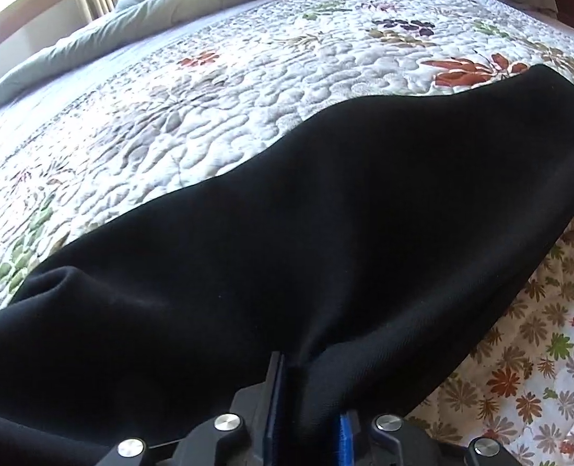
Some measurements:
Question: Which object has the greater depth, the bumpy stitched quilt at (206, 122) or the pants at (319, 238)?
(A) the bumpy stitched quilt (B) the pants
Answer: A

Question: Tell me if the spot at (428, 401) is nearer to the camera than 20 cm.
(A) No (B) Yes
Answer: B

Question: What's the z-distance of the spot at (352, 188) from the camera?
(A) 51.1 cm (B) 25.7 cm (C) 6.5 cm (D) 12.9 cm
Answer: D

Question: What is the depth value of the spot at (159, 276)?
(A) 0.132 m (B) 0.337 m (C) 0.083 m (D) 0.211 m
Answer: A

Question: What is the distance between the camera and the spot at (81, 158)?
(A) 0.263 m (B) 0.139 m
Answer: A

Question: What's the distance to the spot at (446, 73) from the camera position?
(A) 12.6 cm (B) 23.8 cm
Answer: B

